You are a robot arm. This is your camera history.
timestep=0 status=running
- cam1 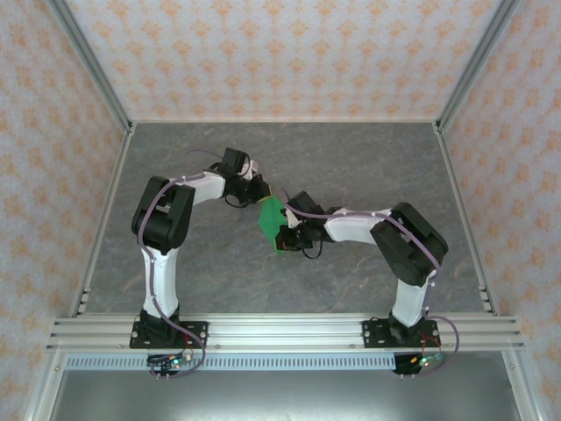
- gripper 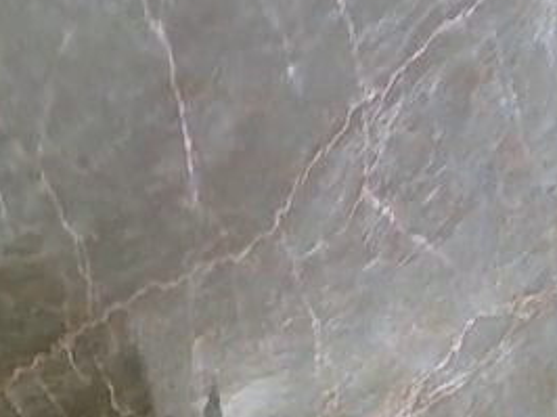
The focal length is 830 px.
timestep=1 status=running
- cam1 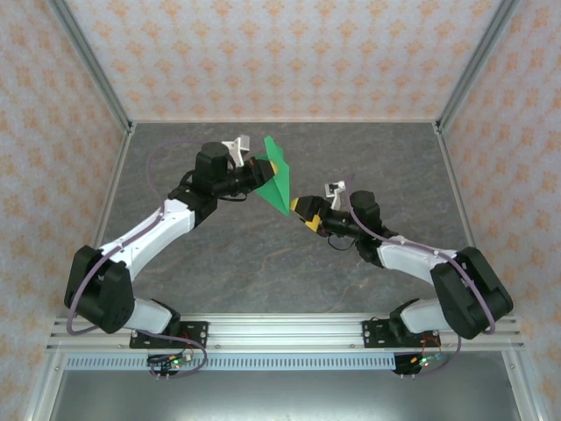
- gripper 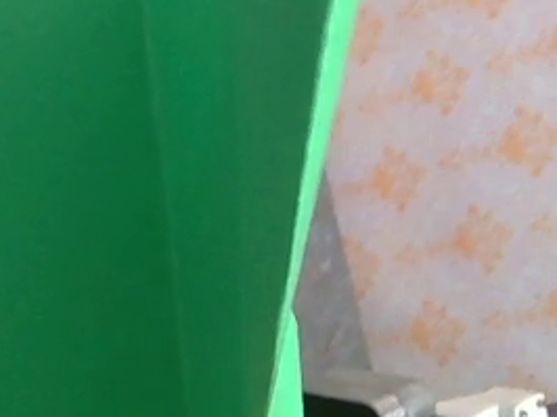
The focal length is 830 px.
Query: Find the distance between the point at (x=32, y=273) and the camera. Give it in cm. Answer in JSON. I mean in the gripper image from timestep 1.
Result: {"result_cm": 13.5}
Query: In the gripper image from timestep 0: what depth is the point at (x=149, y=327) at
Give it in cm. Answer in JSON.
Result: {"result_cm": 9.3}
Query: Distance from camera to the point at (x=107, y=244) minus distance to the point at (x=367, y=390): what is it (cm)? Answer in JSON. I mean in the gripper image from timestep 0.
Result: {"result_cm": -4.0}
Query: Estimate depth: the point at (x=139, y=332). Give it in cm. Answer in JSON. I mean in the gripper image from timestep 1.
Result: {"result_cm": 14.3}
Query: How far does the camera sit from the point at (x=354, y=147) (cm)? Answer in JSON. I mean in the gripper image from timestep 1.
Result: {"result_cm": 78.0}
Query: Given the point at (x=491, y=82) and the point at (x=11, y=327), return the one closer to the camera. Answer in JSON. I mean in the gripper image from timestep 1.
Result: {"result": "point at (x=11, y=327)"}
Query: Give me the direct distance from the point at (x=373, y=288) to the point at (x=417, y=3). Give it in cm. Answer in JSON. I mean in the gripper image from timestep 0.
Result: {"result_cm": 4.1}
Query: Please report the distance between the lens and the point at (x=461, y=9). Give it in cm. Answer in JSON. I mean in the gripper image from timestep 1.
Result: {"result_cm": 72.7}
